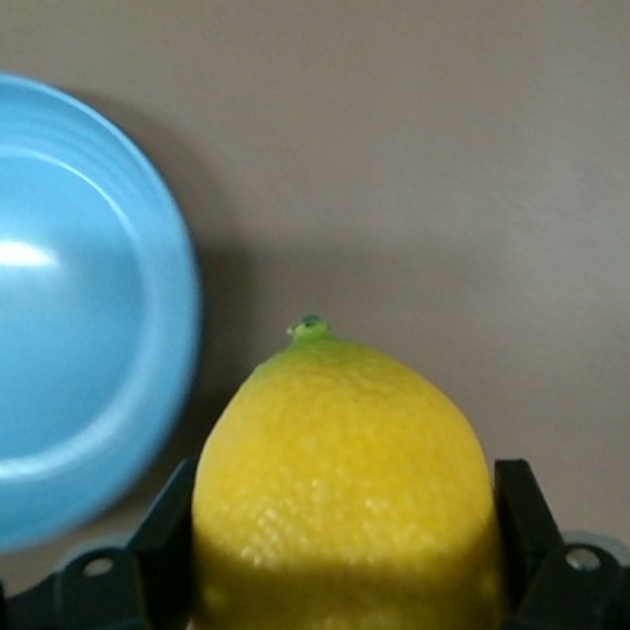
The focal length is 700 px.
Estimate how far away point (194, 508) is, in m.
0.132
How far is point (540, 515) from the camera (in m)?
0.129
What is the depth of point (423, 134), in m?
0.309
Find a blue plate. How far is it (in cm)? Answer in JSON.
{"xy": [11, 277], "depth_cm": 30.5}
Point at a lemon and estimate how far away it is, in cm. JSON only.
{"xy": [345, 511], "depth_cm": 11.4}
